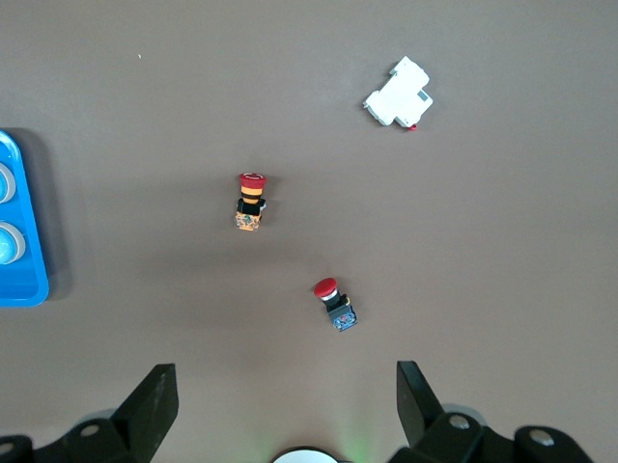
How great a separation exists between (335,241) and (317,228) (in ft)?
0.11

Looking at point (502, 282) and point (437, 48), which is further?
point (502, 282)

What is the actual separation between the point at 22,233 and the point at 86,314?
156 millimetres

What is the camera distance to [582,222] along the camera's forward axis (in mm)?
553

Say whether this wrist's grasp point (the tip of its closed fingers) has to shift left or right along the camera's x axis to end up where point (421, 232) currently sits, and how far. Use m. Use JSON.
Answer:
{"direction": "right", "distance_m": 0.176}

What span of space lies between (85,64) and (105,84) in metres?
0.04

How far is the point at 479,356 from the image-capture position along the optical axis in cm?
61.8

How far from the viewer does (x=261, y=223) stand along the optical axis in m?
0.56

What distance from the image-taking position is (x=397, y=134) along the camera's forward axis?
52.0 cm

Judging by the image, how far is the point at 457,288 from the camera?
0.58 metres

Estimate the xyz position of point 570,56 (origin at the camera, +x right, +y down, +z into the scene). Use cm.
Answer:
(34.3, -23.4, 49.0)

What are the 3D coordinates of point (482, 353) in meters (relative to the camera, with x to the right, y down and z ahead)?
(0.284, 0.201, 0.617)

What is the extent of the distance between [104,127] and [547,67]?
60.9 centimetres

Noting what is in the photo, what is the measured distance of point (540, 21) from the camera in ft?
1.57

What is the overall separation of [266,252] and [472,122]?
1.145 feet

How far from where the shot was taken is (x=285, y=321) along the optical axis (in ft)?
1.98

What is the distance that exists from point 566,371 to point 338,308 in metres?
0.41

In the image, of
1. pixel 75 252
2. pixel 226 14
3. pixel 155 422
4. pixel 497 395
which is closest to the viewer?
pixel 155 422

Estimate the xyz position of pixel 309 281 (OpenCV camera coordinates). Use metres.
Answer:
(-0.003, 0.075, 0.583)

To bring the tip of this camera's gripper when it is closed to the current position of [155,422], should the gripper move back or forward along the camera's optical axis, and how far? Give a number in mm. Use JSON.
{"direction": "back", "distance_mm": 35}

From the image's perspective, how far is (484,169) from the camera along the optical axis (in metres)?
0.53

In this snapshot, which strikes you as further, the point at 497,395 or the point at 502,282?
the point at 497,395

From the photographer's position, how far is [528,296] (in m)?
0.59

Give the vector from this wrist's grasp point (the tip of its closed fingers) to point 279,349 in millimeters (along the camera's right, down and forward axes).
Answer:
(-42, 133, 453)

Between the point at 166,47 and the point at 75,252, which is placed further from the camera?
the point at 75,252

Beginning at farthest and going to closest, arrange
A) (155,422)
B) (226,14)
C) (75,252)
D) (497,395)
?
(497,395), (75,252), (226,14), (155,422)

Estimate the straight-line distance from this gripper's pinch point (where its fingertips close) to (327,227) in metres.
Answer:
0.40
